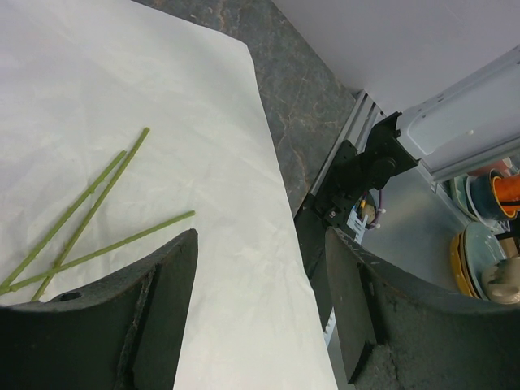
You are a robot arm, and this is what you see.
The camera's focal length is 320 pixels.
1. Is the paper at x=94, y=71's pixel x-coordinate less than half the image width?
yes
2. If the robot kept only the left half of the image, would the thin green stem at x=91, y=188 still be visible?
yes
